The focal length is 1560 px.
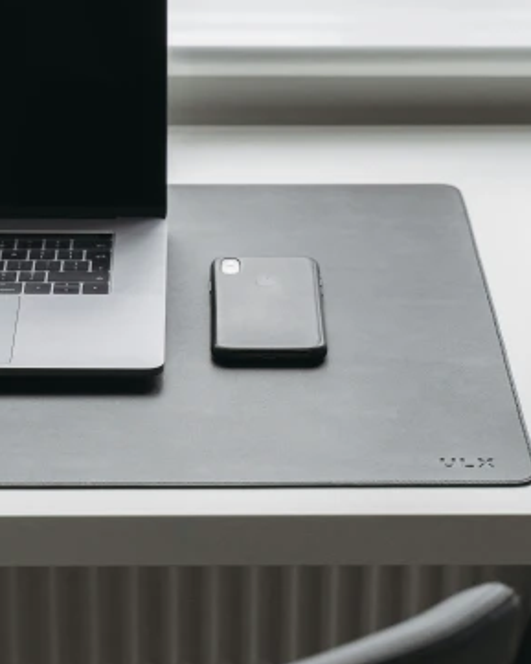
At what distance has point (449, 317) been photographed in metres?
1.17

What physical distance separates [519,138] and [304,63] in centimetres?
23

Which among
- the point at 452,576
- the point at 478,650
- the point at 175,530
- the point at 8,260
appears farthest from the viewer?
the point at 452,576

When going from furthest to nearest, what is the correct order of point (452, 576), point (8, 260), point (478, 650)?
point (452, 576), point (8, 260), point (478, 650)

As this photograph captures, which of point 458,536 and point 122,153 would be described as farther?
point 122,153

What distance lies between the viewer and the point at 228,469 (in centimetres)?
99

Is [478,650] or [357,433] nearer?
[478,650]

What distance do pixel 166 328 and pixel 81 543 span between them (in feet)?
0.76

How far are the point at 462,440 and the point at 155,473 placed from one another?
8.0 inches

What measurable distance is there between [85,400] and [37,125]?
0.27 metres

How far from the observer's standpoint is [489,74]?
61.5 inches

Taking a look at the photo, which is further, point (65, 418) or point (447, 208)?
point (447, 208)

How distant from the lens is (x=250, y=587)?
1.56m

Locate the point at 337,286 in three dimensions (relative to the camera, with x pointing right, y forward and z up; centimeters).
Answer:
(6, 121, 4)

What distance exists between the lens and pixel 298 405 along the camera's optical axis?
1.06 meters

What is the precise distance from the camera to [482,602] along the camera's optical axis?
2.13ft

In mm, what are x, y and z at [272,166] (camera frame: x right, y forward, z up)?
(7, 1422, 152)

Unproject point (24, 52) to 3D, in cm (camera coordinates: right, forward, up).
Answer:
(-19, 120, 22)

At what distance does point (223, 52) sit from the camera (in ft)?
5.05

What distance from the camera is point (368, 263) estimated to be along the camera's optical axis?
124 cm

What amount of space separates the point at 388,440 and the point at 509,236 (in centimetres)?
33

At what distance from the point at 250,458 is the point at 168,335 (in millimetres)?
166

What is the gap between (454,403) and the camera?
1.07 metres
